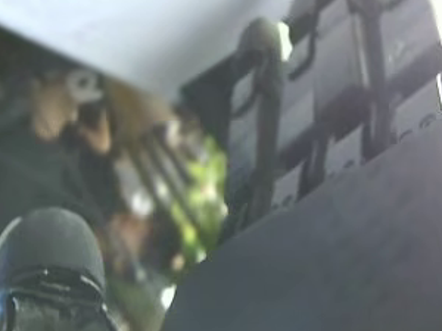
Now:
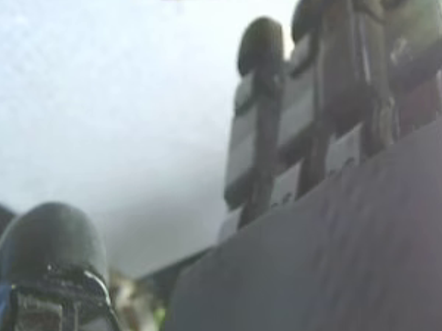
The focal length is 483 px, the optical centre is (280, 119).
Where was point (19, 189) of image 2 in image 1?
[4, 1]
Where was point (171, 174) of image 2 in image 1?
out of view
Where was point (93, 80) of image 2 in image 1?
out of view
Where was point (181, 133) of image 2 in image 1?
out of view
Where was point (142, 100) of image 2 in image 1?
out of view
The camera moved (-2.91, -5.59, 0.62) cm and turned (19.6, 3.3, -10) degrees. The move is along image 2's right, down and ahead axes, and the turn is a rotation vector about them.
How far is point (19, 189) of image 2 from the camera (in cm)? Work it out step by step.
Same point in image 1: (4, 1)
Lens distortion: small
Corrected for the turn = (4, 1) rotated by (-19.6, -3.3, 10) degrees = (-11, 119)
Shift in y = 119 − 189 = -70 px
Pixels from centre = 119 − 119 = 0 px
Depth = (focal length × move down − pixels from centre × move ahead) / shift = (483 × (-5.59) − 0 × 0.62) / (-70) = (-2699.97 − 0) / (-70) = -2699.97 / (-70) = 38.6 cm
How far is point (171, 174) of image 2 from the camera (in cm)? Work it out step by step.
Same point in image 1: out of view, so can't triangulate
Depth by eye ≈ 49.1 cm
